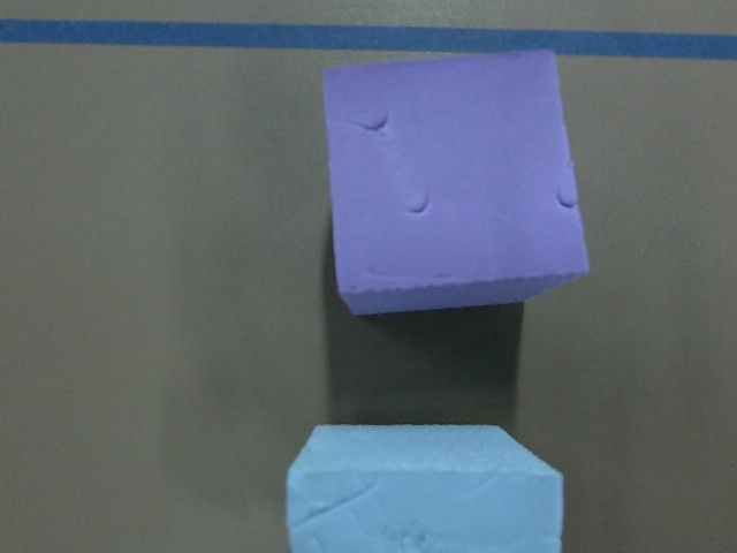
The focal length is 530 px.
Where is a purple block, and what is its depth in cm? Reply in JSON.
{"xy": [456, 213], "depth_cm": 13.2}
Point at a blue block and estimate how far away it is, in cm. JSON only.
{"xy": [370, 489], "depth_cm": 11.5}
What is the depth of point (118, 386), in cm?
18.7
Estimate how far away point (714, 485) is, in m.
0.177
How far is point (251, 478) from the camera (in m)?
0.181
